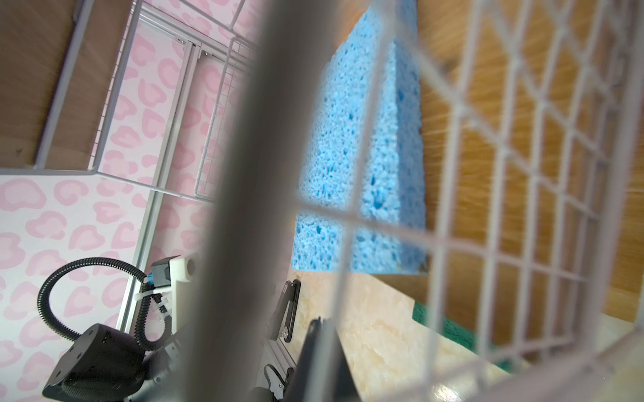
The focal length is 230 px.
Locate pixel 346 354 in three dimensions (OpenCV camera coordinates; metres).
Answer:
(0.053, 0.277, 0.437)

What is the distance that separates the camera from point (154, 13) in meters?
0.554

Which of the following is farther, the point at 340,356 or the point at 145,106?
the point at 145,106

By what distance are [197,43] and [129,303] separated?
0.655 m

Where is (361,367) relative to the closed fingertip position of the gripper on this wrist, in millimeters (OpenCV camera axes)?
(75, 225, 306)

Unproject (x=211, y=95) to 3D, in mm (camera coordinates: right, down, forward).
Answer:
(-316, -289, 656)

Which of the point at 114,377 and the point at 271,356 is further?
the point at 271,356

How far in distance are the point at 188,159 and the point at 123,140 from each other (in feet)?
0.476

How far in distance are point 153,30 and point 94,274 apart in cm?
59.4

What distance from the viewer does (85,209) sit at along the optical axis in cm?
54.1

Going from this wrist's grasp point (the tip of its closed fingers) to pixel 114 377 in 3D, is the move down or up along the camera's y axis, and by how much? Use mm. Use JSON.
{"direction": "down", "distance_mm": 133}

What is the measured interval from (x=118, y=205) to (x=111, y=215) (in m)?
0.029

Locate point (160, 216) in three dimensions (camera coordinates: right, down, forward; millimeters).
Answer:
(-435, 36, 618)

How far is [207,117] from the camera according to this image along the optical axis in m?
0.656

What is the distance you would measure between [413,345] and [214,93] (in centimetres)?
74.2

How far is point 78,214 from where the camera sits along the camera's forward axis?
0.536m

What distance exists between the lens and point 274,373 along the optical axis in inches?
23.46

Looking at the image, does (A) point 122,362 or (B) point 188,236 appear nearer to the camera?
(A) point 122,362

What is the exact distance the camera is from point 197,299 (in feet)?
0.143

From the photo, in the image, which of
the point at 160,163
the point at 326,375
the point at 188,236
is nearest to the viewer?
the point at 326,375

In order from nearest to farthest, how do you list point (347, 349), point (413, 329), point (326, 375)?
point (326, 375) → point (413, 329) → point (347, 349)

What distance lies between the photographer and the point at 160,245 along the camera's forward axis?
62.1cm

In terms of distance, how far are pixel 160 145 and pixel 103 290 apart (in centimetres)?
37.2

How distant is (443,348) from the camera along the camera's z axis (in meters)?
0.297

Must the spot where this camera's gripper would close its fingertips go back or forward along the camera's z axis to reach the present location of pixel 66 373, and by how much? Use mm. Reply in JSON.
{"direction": "forward", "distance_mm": 134}

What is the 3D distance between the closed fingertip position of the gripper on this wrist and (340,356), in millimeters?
25

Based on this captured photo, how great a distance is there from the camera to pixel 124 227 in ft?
1.901
